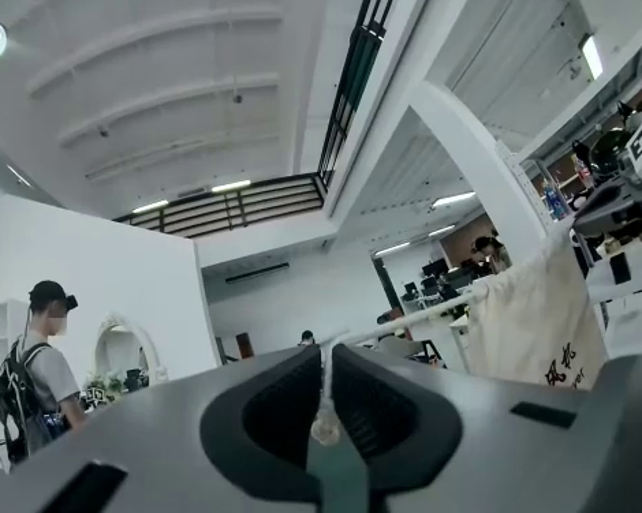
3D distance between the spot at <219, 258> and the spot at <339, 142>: 2.46 meters
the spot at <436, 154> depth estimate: 2.48 meters
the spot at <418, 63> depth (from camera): 1.00 meters
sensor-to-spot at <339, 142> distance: 2.78 meters
